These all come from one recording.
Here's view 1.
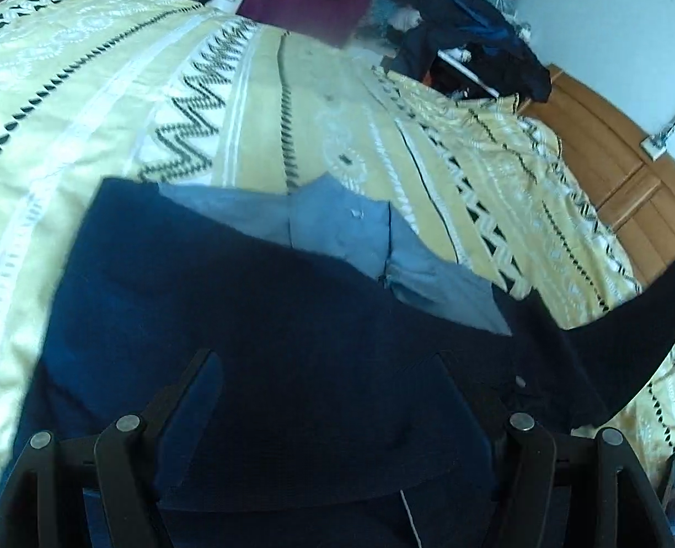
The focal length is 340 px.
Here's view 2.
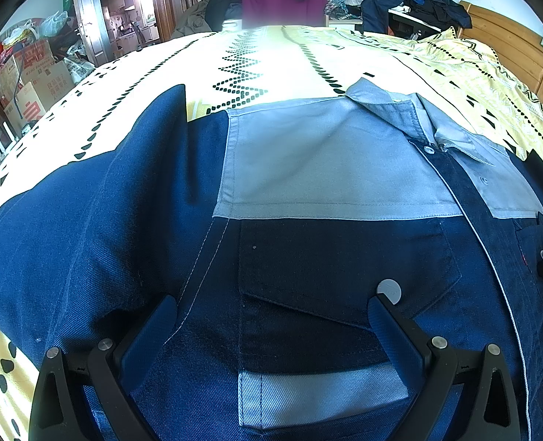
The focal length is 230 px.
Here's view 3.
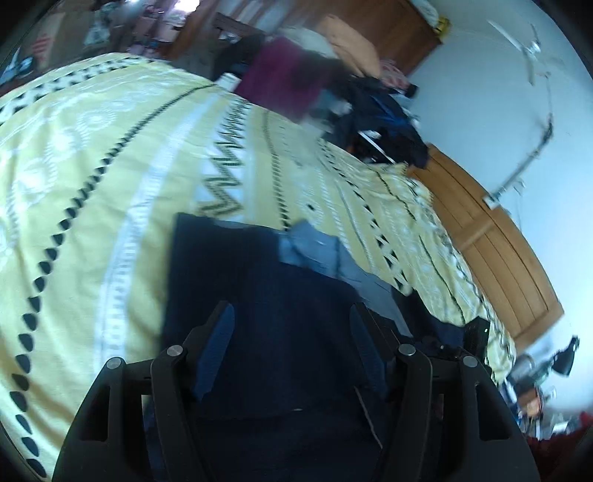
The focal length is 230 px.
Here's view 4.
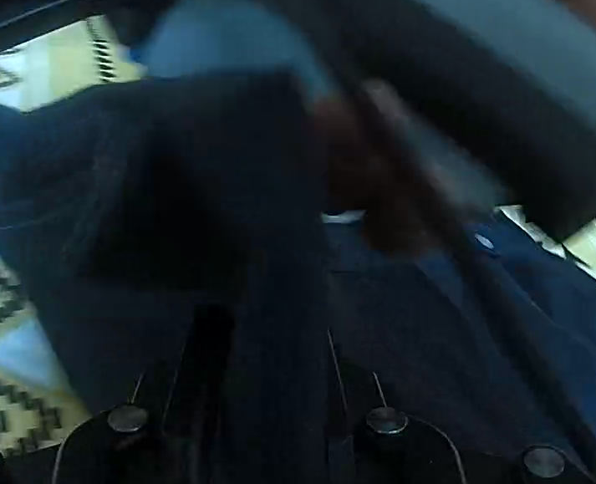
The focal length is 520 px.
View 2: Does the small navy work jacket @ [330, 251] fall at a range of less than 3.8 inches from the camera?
No

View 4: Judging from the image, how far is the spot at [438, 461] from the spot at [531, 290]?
They're about 13.7 inches apart.

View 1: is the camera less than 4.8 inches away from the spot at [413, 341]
No

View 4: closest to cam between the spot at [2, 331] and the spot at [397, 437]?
The spot at [397, 437] is nearer.

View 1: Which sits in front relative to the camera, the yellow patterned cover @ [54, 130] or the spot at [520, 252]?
It looks like the yellow patterned cover @ [54, 130] is nearer.

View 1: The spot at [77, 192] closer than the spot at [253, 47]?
Yes

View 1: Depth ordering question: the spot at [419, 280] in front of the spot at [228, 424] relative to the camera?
No

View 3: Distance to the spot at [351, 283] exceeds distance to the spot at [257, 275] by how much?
Looks like 5.6 inches.

